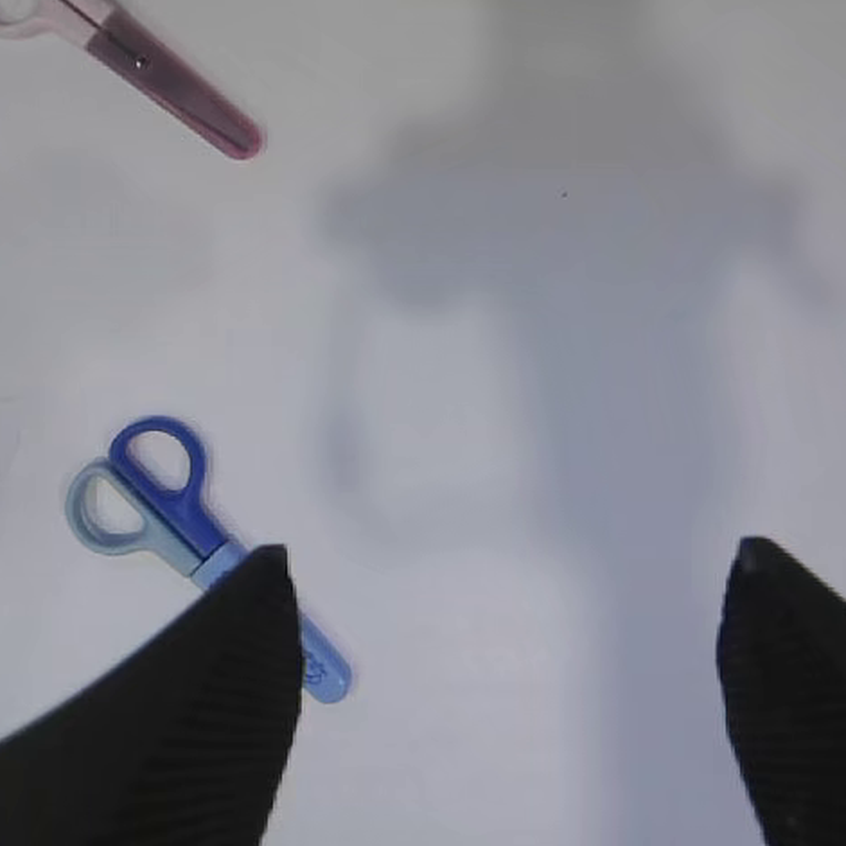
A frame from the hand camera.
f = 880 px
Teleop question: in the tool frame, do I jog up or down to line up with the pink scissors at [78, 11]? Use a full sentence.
In the gripper frame, the vertical direction toward the pink scissors at [78, 11] is up.
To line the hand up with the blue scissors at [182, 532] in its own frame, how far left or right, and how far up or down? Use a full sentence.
To line the gripper up with the blue scissors at [182, 532] in its own frame, it should move 11.2 cm to the left and 10.6 cm down.
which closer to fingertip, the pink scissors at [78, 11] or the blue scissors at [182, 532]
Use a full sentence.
The jaws are nearer to one of the pink scissors at [78, 11] and the blue scissors at [182, 532], namely the blue scissors.
